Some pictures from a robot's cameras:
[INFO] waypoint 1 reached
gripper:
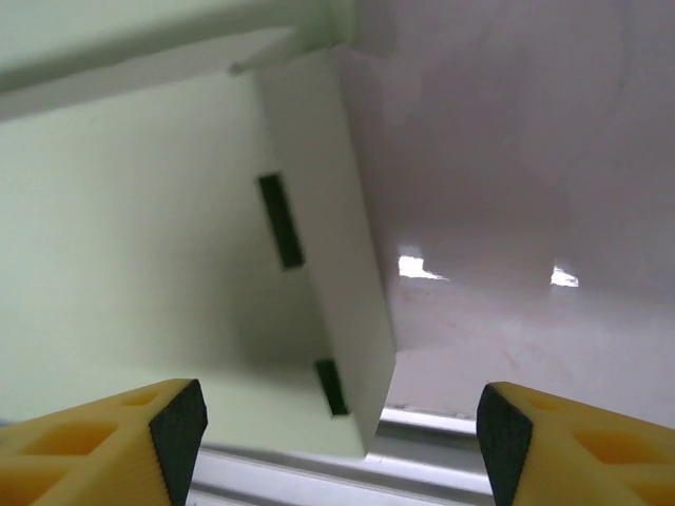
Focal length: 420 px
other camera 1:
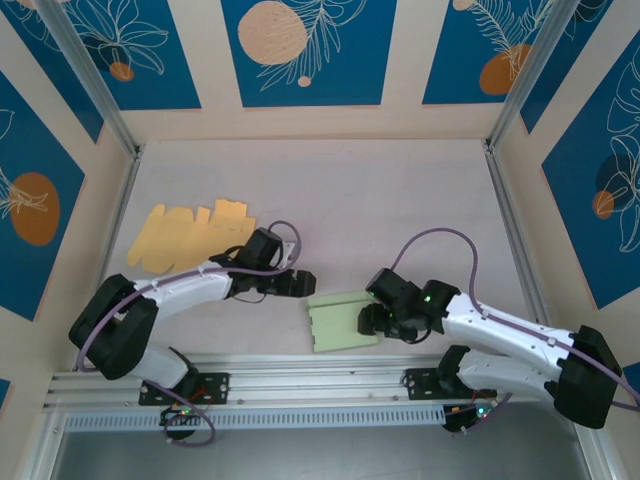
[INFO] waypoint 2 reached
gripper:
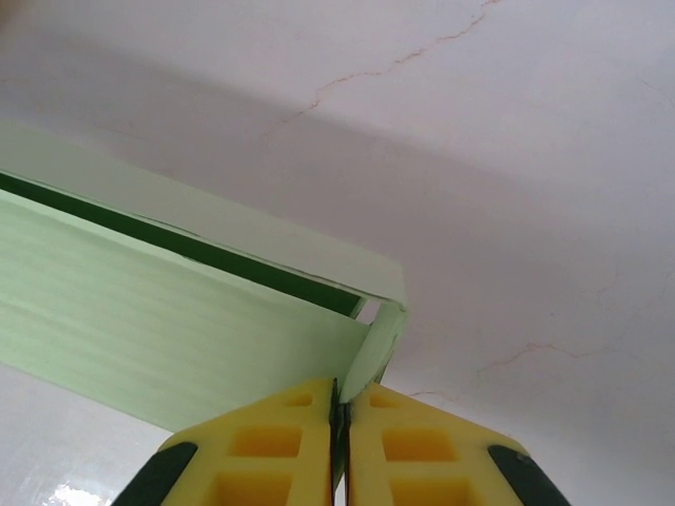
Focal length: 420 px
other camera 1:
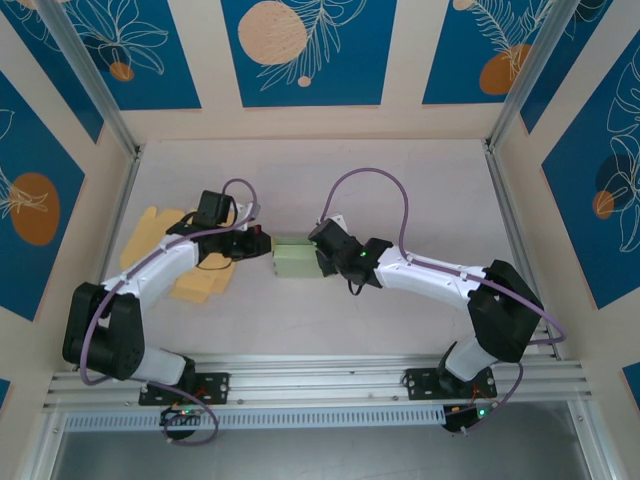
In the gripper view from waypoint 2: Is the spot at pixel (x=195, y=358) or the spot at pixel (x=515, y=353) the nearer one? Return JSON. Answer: {"result": "spot at pixel (x=195, y=358)"}
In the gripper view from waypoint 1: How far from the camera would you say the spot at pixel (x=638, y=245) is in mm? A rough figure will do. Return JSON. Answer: {"result_mm": 110}
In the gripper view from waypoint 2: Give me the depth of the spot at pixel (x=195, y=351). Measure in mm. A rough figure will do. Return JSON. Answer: {"result_mm": 109}
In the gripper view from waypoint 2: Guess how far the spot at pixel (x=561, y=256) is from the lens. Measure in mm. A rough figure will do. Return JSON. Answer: {"result_mm": 205}
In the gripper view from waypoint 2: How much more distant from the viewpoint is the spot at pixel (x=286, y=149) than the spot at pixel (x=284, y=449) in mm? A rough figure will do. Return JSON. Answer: {"result_mm": 144}
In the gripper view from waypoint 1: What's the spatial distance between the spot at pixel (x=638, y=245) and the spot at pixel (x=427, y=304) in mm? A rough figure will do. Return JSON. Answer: {"result_mm": 59}
